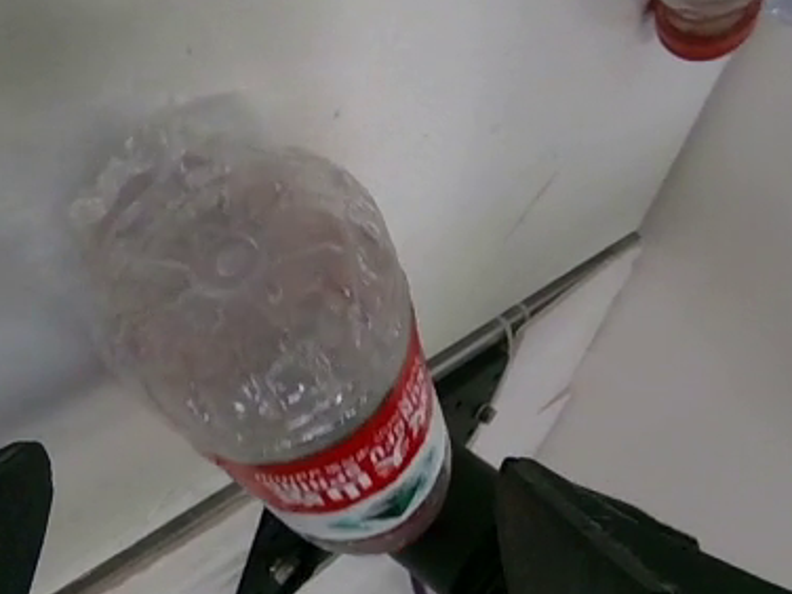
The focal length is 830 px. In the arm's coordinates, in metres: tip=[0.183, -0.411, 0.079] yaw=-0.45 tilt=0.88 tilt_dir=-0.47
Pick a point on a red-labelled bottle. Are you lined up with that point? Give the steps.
Red-labelled bottle: pixel (258, 333)
Where the gripper would land if lowered vertically: (58, 311)
Error right in the picture ≈ 0.017 m
Error up in the picture ≈ 0.009 m, after correcting for the viewing angle (in raw pixels, the point is below the landing spot)
Picture right, in the arm's axes = (cos(yaw), sin(yaw)) = (cos(-0.45), sin(-0.45)) = (0.900, -0.435)
Picture up, in the arm's axes = (-sin(yaw), cos(yaw)) = (0.435, 0.900)
Move = error right × picture right + error up × picture up = 0.017 × (0.900, -0.435) + 0.009 × (0.435, 0.900) = (0.019, 0.001) m
Goal = tip + move = (0.183, -0.411) + (0.019, 0.001) = (0.202, -0.410) m
Distance to move = √(0.019² + 0.001²) = 0.019 m
Lined up (within 0.02 m)? 0.019 < 0.02, so yes
